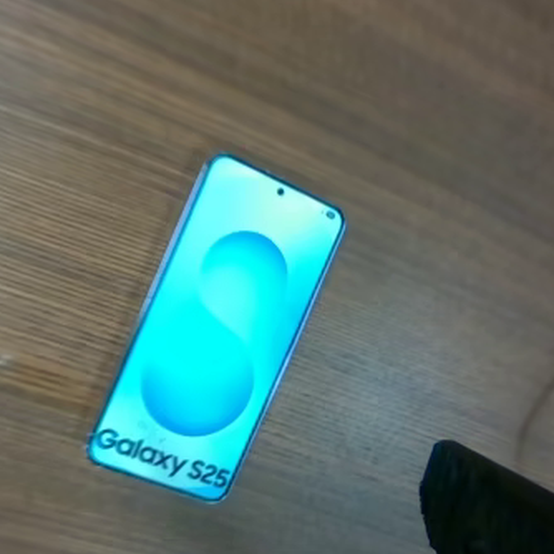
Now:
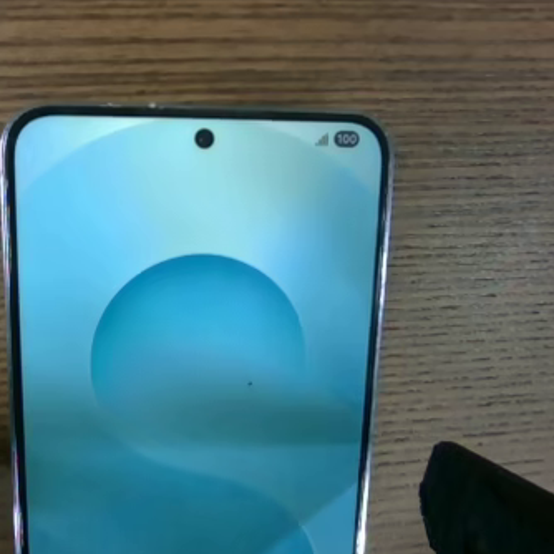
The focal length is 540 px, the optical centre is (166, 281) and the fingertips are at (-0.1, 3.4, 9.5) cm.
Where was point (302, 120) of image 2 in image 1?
[317, 200]
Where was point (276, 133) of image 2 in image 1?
[306, 201]
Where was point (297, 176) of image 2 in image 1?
[307, 222]
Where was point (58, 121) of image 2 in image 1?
[232, 162]
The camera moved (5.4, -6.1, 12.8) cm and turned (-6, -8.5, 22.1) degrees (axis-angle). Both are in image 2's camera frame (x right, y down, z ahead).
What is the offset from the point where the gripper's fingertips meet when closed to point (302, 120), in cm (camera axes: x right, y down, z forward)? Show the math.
In image 1: (317, 200)
Lens distortion: small
Corrected for the turn = (317, 200) rotated by (6, 8.5, -22.1) degrees = (354, 65)
Shift in y = 65 − 120 = -55 px
Pixels from centre = 65 − 281 = -216 px
Depth = (focal length × move down − pixels from centre × move ahead) / shift = (540 × (-6.1) − (-216) × 12.8) / (-55) = (-3294 − (-2764.8)) / (-55) = -529.2 / (-55) = 9.6 cm
Right of the camera = (x − centre x) × depth / focal length = (302 − 166) × 9.6 / 540 = 2.4 cm
Down from the camera = (y − centre y) × depth / focal length = (120 − 281) × 9.6 / 540 = -2.9 cm
Offset = (right, down, depth) − fingertips = (2.4, -2.9, 9.6) − (-0.1, 3.4, 9.5) = (2.5, -6.3, 0.1) cm
Between the fingers? no
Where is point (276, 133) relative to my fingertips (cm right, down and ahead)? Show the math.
In image 1: (306, 201)
Lens distortion: small
Corrected for the turn = (306, 201) rotated by (6, 8.5, -22.1) degrees = (343, 71)
Shift in x = 343 − 276 = 67 px
Pixels from centre = 343 − 166 = 177 px
Depth = (focal length × move right − pixels from centre × move ahead) / shift = (540 × 5.4 − 177 × 12.8) / 67 = (2916 − 2265.6) / 67 = 650.4 / 67 = 9.7 cm
Right of the camera = (x − centre x) × depth / focal length = (276 − 166) × 9.7 / 540 = 2.0 cm
Down from the camera = (y − centre y) × depth / focal length = (133 − 281) × 9.7 / 540 = -2.7 cm
Offset = (right, down, depth) − fingertips = (2.0, -2.7, 9.7) − (-0.1, 3.4, 9.5) = (2.1, -6.1, 0.2) cm
Between the fingers? no
